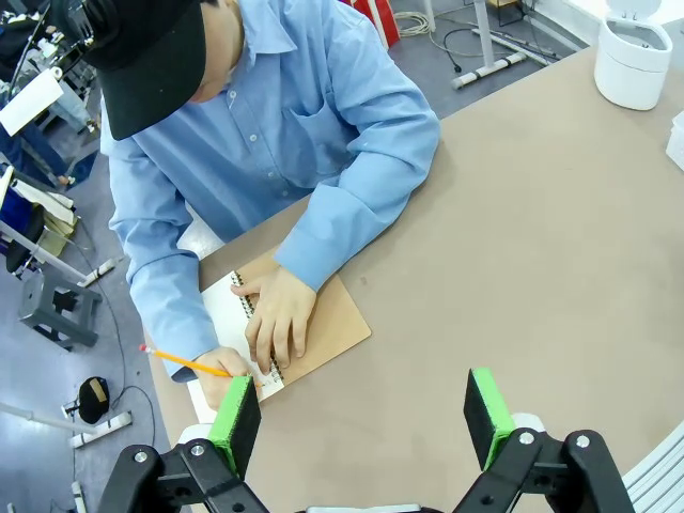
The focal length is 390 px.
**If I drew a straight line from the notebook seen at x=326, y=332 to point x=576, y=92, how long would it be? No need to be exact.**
60cm

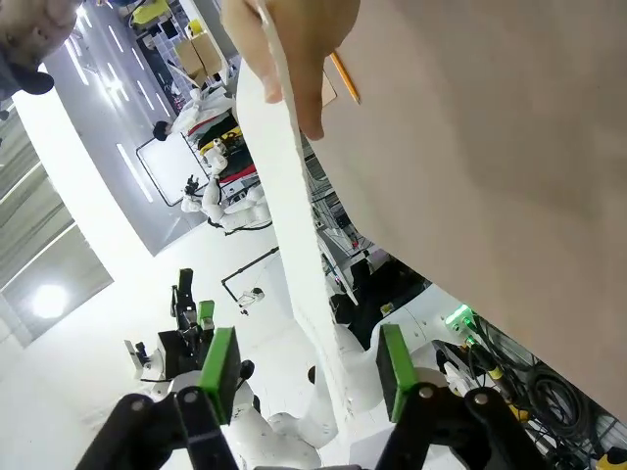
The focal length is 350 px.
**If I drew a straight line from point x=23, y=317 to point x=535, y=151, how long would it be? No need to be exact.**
585cm

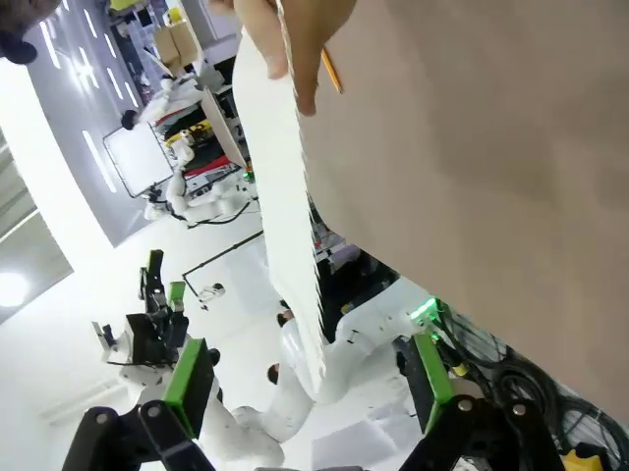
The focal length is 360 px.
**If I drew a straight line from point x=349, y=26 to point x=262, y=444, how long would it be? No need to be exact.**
92cm

